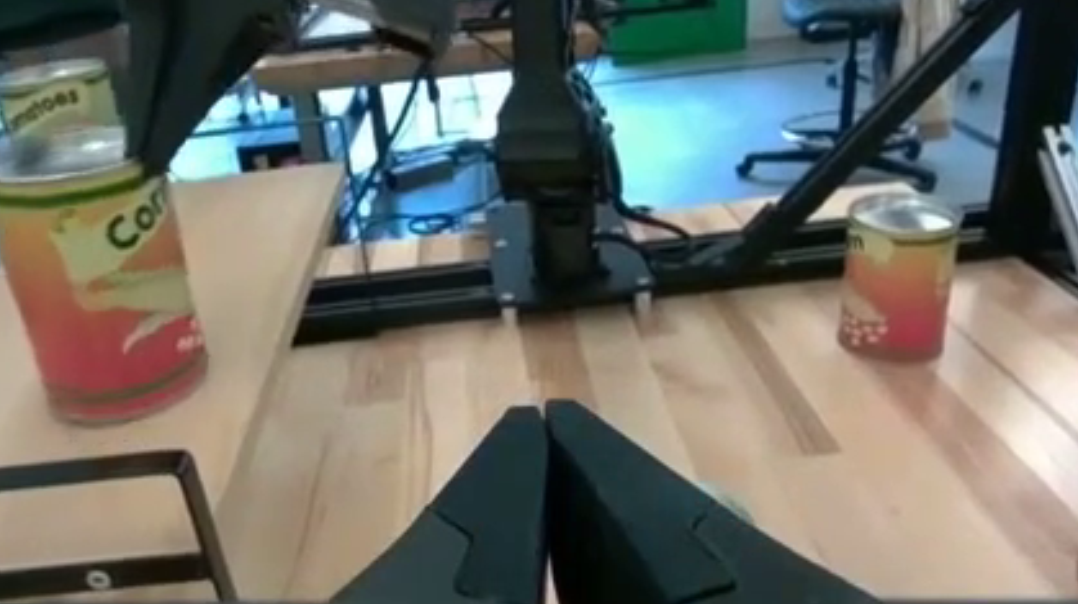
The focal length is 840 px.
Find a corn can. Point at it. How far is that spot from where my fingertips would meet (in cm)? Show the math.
Where the fingertips would meet: at (538, 440), depth ≈ 11.0 cm
Corn can: at (901, 222), depth ≈ 52.8 cm
Ahead = object depth − fingertip depth = 52.8 − 11.0 = 41.8 cm
Right of the fingertips ≈ 27.1 cm
Down from the fingertips ≈ -6.5 cm
Distance = √(ahead² + right² + down²) = √(41.8² + 27.1² + (-6.5)²) = 50.2 cm
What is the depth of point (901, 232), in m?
0.520
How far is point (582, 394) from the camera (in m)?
0.570
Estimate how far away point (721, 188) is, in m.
2.976
